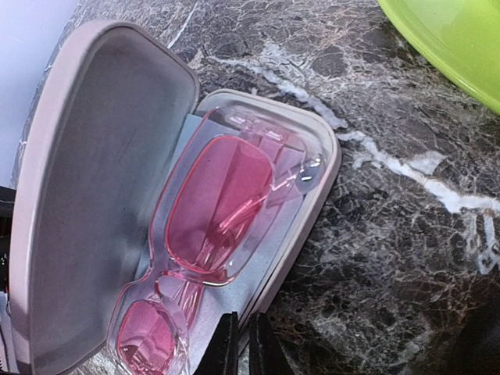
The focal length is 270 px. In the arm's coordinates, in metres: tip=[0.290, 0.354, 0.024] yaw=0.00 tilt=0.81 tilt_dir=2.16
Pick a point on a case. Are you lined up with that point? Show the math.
Case: pixel (115, 119)
Spot straight below the gripper: (250, 320)
Error right in the image ~ -0.026 m
Error up in the image ~ 0.073 m
Image right, in the arm's axes = (cos(yaw), sin(yaw)) = (cos(0.00), sin(0.00)) = (1.000, 0.000)
Image up, in the arm's axes = (-sin(yaw), cos(yaw)) = (0.000, 1.000)
Move = error right * image right + error up * image up = -0.026 * (1.000, 0.000) + 0.073 * (0.000, 1.000) = (-0.026, 0.073) m
Goal = tip + move = (0.290, 0.354) + (-0.026, 0.073) = (0.264, 0.427) m
Length of the move = sqrt((-0.026)**2 + 0.073**2) = 0.077 m
Lined up (within 0.02 m)? 0.077 >= 0.02, so no
